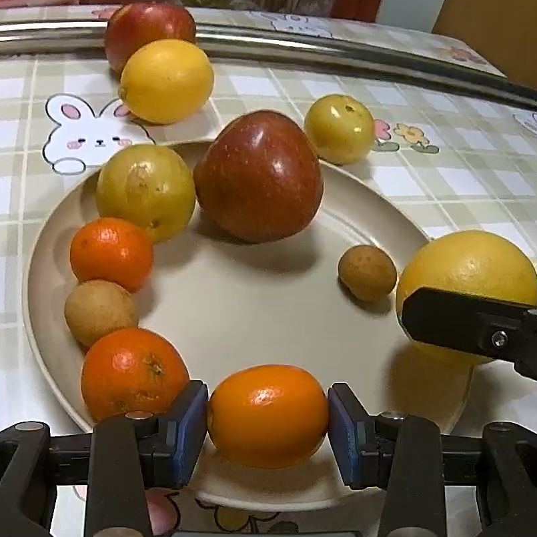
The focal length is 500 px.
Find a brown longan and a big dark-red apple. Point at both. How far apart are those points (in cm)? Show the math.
Brown longan: at (101, 311), depth ≈ 17.8 cm
Big dark-red apple: at (257, 177), depth ≈ 21.5 cm
Offset in the image plane ≈ 8.1 cm
Depth offset = 21.5 − 17.8 = 3.7 cm
Straight-line distance = √(offset in the image plane² + depth offset²) = √(8.1² + 3.7²) = 8.9 cm
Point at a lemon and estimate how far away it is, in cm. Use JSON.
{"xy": [167, 80], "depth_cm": 28.4}
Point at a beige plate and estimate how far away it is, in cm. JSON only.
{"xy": [248, 305], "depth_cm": 22.8}
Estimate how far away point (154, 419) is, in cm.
10.7
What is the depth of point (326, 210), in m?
0.275
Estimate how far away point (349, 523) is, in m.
0.169
